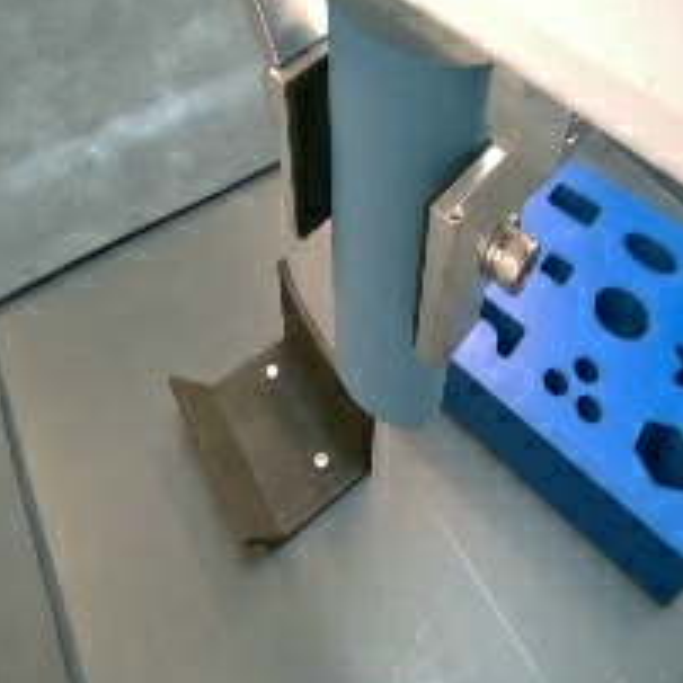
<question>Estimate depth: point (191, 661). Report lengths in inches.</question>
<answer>13.2 inches</answer>
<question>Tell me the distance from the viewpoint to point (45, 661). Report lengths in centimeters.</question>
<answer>32.1 centimeters</answer>
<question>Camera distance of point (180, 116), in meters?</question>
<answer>0.539 meters</answer>
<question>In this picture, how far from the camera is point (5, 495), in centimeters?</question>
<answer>37.5 centimeters</answer>
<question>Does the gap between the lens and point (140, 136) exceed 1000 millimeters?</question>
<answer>no</answer>
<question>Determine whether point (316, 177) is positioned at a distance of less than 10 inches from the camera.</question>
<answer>yes</answer>
